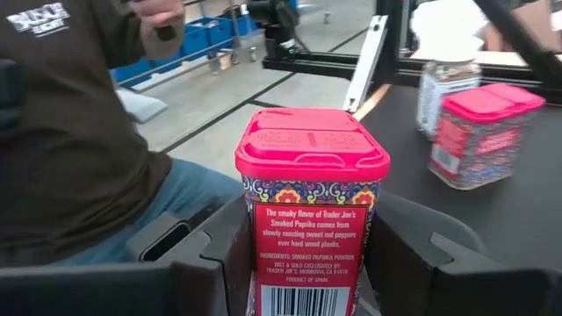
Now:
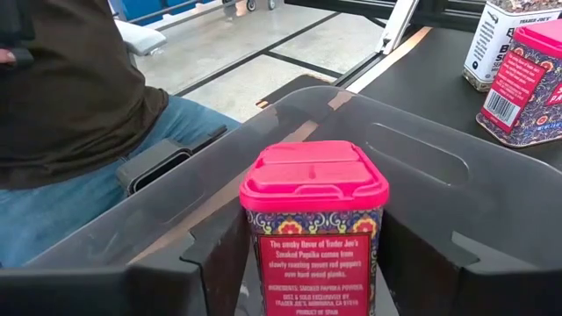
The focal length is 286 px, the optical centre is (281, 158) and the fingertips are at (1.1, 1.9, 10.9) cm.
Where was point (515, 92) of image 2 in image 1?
[453, 147]
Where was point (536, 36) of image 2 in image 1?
[457, 105]
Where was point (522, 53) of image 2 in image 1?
[450, 118]
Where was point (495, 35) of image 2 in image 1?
[434, 98]
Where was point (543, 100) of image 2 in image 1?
[474, 153]
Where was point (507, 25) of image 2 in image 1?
[441, 91]
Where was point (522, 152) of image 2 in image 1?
[470, 193]
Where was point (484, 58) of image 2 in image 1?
[430, 115]
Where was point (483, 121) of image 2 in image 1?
[434, 170]
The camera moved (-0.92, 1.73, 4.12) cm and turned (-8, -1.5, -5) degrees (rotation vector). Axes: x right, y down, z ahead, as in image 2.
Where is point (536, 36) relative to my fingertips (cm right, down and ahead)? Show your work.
In image 1: (457, 105)
Lens distortion: small
Without the rotation = (457, 105) rotated by (8, 1.5, 5) degrees = (480, 78)
Shift in x = 480 - 536 = -56 px
Pixels from centre = 480 - 281 = 199 px
Depth = (focal length · move right - pixels from centre · move ahead) / shift = (286 · (-0.92) - 199 · 4.12) / (-56) = (-263.12 - 819.88) / (-56) = -1083 / (-56) = 19.3 cm
Right of the camera ≈ 17.4 cm
Down from the camera ≈ -8.4 cm
Offset = (right, down, depth) - fingertips = (17.4, -8.4, 19.3) - (1.1, 1.9, 10.9) = (16.3, -10.3, 8.4) cm
Between the fingers? no
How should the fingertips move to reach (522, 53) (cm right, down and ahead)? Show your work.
In image 1: (450, 118)
Lens distortion: small
Without the rotation = (450, 118) rotated by (8, 1.5, 5) degrees = (470, 91)
Shift in x = 470 - 522 = -52 px
Pixels from centre = 470 - 281 = 189 px
Depth = (focal length · move right - pixels from centre · move ahead) / shift = (286 · (-0.92) - 189 · 4.12) / (-52) = (-263.12 - 778.68) / (-52) = -1041.8 / (-52) = 20.0 cm
Right of the camera ≈ 17.1 cm
Down from the camera ≈ -7.4 cm
Offset = (right, down, depth) - fingertips = (17.1, -7.4, 20.0) - (1.1, 1.9, 10.9) = (16.0, -9.3, 9.1) cm
Between the fingers? no
